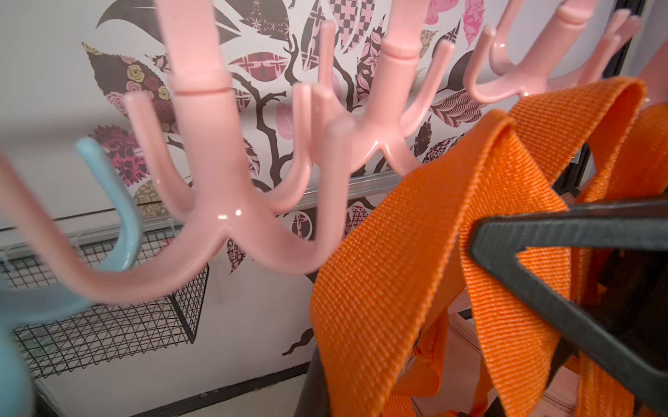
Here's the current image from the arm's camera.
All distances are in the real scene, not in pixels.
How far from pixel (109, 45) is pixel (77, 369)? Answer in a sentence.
I'd say 21.7 inches.

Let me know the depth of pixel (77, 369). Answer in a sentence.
I'd say 19.8 inches.

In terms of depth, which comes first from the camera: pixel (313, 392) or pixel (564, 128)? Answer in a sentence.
Pretty sure it's pixel (313, 392).

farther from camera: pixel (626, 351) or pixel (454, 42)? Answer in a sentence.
That's pixel (454, 42).

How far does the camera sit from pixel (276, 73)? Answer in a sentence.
It's roughly 15.9 inches from the lens.

